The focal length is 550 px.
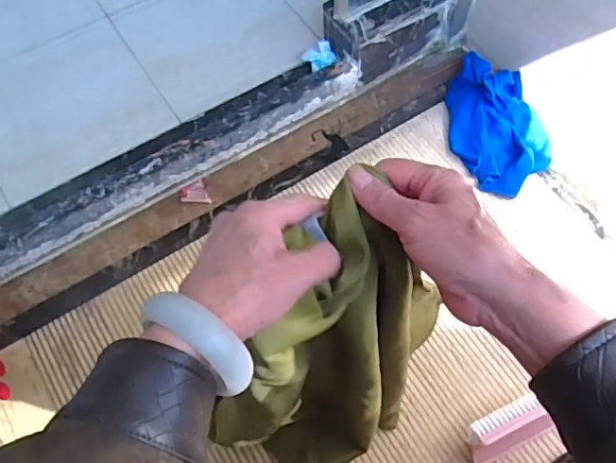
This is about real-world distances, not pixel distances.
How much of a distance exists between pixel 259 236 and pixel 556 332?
15.9 centimetres

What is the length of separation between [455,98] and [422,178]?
0.614m

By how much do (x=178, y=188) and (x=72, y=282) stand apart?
208mm

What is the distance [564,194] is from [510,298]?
0.638m

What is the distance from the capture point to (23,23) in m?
1.089

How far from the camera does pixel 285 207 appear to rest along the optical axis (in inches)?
13.12

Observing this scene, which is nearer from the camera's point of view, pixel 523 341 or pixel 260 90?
pixel 523 341

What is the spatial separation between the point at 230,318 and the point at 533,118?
766 millimetres

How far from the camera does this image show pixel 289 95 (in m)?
0.877

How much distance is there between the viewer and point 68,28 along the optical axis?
3.519 feet

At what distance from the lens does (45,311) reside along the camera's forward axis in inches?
30.63

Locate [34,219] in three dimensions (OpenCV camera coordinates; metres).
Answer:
(-0.376, -0.016, 0.763)

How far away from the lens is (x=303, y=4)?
3.517 ft

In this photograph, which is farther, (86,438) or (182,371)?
(182,371)

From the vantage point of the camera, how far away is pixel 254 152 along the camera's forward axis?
2.989ft

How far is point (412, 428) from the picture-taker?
0.671 meters

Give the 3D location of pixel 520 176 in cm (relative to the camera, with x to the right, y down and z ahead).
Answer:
(31.8, -8.3, 81.8)

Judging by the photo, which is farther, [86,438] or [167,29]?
[167,29]

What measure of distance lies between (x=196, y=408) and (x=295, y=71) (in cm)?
79.3

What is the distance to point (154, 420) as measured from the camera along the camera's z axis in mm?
243

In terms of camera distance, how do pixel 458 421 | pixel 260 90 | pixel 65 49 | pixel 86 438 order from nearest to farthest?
pixel 86 438 < pixel 458 421 < pixel 260 90 < pixel 65 49

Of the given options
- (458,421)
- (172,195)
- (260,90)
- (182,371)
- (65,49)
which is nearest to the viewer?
(182,371)

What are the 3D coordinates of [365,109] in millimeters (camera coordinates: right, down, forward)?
(98, -208, 940)
